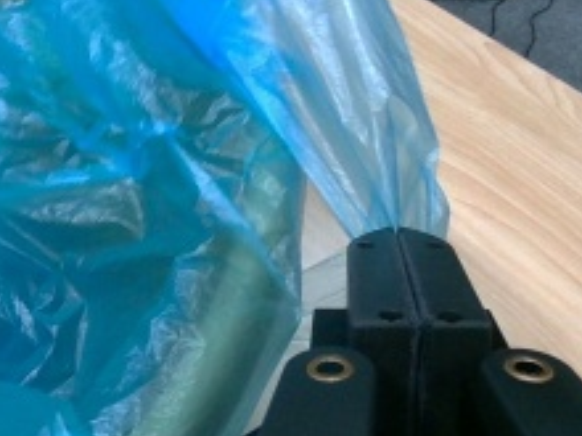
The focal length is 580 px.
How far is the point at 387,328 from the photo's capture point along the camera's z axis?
0.08 m

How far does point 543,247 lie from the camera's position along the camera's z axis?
1.078ft

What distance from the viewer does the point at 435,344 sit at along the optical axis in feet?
0.25

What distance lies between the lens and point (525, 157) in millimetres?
372

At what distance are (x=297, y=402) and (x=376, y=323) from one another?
0.060 feet

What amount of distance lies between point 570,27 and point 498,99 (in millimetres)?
1249

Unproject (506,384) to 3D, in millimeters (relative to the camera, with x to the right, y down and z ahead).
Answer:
(26, 20, 66)

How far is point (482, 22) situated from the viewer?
1.47 metres

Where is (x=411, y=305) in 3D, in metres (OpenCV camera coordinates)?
(0.018, 0.013, 0.084)

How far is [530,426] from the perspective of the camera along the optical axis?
59mm

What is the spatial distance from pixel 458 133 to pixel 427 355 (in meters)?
0.33

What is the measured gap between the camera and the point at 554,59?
137.2 cm

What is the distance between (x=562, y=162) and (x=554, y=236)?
0.06 metres

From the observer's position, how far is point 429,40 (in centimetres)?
44.7

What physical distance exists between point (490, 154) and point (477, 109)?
43mm

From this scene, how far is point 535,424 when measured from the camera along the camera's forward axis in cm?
5.9

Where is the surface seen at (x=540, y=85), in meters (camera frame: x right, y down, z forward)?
(0.183, -0.097, 0.413)
